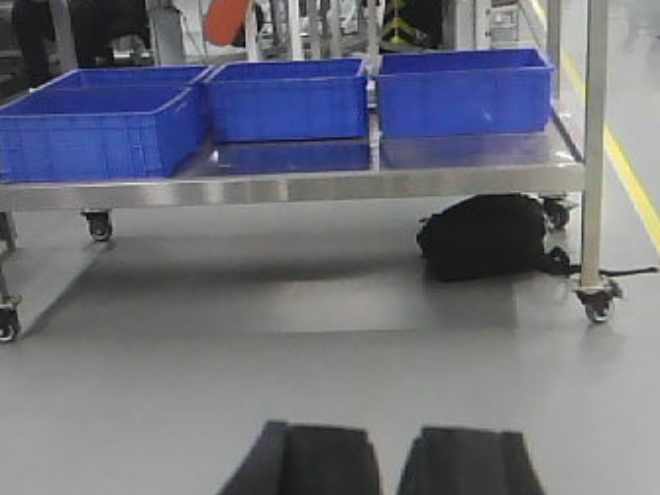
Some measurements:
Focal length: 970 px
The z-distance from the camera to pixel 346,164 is two hundred twenty-four centimetres.
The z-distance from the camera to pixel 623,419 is one hundred eighty-four centimetres.
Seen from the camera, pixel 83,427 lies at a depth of one hundred ninety-five centimetres.
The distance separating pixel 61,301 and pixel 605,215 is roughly one hundred sixty centimetres.
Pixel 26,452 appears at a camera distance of one hundred eighty-eight centimetres.
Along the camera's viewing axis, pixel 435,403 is one hundred ninety-four centimetres out.
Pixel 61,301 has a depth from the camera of two hundred fifty-five centimetres.
